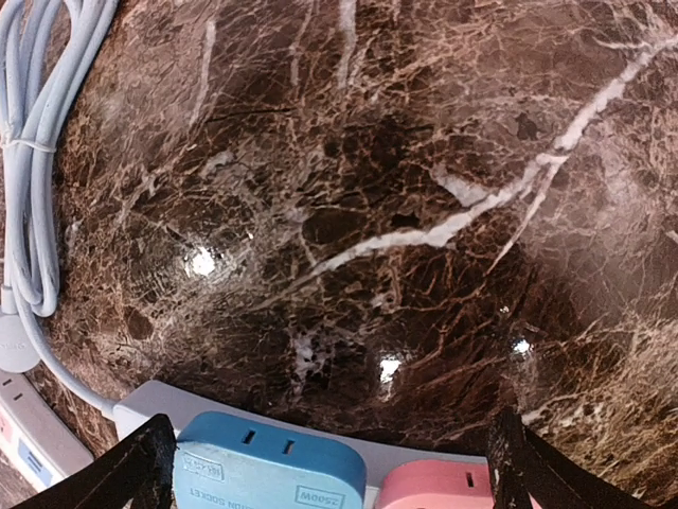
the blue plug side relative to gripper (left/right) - Left.
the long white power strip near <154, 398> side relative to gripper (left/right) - Left.
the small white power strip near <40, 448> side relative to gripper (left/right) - Left.
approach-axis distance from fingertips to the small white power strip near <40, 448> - 2.5 cm.
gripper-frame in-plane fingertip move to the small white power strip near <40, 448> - Left: 18.0 cm; down: 8.7 cm.
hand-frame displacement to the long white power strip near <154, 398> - Left: 7.5 cm; down: 2.6 cm; forward: 3.3 cm.
